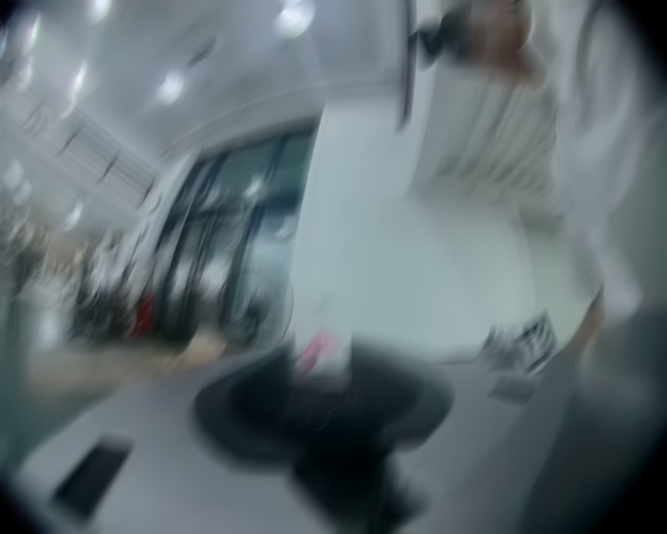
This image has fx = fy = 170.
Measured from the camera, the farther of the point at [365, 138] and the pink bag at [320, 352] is the point at [365, 138].
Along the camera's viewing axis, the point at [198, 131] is 9.3 ft out.
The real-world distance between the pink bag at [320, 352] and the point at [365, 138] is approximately 8.6 ft.
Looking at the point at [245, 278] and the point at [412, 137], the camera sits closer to the point at [412, 137].
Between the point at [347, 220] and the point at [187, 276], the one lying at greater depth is the point at [187, 276].
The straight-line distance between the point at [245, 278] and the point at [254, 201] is 4.0 ft.
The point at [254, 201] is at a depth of 7.8 ft.
